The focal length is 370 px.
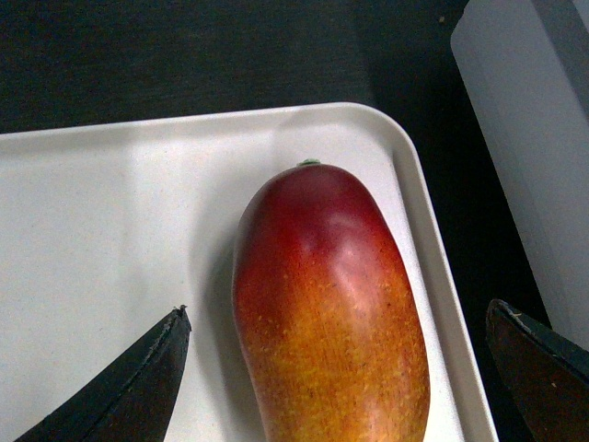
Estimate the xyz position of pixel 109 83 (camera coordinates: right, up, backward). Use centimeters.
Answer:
(-10.3, 7.8, -19.5)

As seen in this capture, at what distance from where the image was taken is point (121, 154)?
17.9 centimetres

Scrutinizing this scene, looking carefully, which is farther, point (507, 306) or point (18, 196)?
point (18, 196)

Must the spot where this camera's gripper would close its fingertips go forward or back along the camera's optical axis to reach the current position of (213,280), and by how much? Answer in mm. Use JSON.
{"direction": "forward", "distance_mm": 63}

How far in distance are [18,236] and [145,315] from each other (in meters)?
0.070

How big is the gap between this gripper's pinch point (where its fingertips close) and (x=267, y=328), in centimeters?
2.1

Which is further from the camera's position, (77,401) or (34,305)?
(34,305)

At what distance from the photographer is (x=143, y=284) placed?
0.161 metres

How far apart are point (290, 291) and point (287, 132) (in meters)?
0.104

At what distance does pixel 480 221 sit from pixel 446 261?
3.9 cm

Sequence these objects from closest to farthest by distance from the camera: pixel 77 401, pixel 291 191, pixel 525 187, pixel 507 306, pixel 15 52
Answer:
pixel 77 401 → pixel 507 306 → pixel 291 191 → pixel 525 187 → pixel 15 52

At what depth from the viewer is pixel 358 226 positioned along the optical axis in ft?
0.380

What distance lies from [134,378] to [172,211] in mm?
110

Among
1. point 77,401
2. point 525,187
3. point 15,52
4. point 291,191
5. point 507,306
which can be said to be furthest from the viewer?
point 15,52

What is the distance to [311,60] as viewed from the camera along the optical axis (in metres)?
0.206

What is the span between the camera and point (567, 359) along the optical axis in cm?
7.4

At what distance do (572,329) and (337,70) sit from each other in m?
0.164

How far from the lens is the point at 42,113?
0.614 ft

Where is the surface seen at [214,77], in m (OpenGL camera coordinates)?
(-0.048, 0.082, -0.199)

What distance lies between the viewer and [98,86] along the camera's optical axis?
7.66 inches

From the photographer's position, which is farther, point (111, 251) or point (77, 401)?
point (111, 251)

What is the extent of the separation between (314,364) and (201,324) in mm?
71

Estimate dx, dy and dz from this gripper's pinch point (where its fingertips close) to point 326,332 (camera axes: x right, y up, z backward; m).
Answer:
(-0.002, -0.007, -0.004)

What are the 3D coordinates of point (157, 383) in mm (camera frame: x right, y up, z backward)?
(-32, -34, -81)

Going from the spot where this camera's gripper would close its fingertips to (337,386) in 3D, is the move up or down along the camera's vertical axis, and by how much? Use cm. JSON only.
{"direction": "down", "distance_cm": 2.1}

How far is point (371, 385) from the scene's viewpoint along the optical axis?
0.102 m

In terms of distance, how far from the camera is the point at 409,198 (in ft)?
0.565
